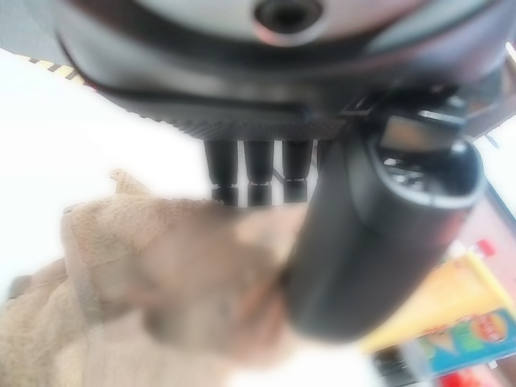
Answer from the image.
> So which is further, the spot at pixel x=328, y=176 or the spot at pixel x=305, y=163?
It would be the spot at pixel x=305, y=163.
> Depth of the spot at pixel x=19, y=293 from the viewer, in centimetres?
It's 12.5 cm away.
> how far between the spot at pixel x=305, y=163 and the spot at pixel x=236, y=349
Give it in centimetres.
Straight line: 9.7 cm.
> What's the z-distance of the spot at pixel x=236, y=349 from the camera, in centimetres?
It's roughly 10.7 cm from the lens.
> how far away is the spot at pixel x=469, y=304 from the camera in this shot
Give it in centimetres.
26.6 cm from the camera.
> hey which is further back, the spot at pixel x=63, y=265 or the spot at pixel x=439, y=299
The farther one is the spot at pixel x=439, y=299.
